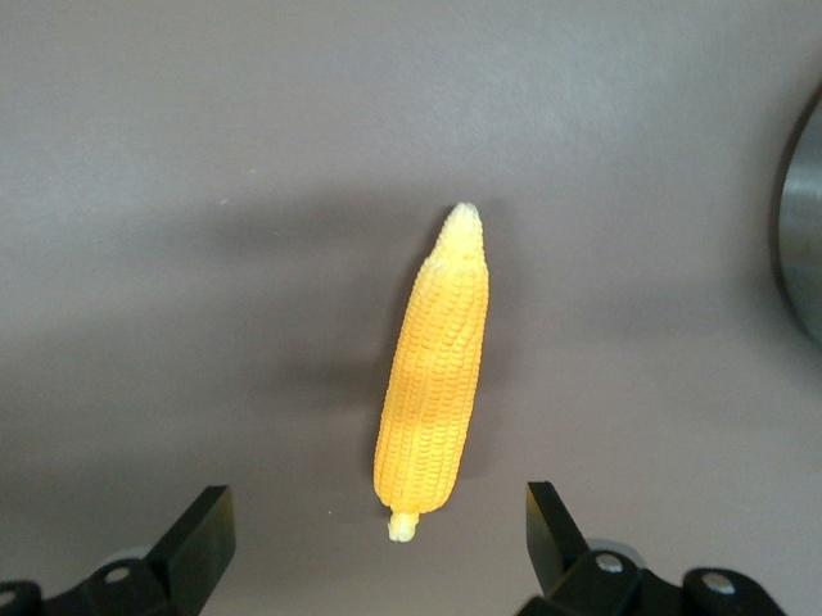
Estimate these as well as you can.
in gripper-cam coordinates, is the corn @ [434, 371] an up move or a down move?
up
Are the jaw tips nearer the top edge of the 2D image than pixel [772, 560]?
yes
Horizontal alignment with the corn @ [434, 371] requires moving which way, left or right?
right
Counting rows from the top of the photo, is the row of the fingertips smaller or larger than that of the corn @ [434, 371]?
larger
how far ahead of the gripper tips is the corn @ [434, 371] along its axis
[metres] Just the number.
0.101
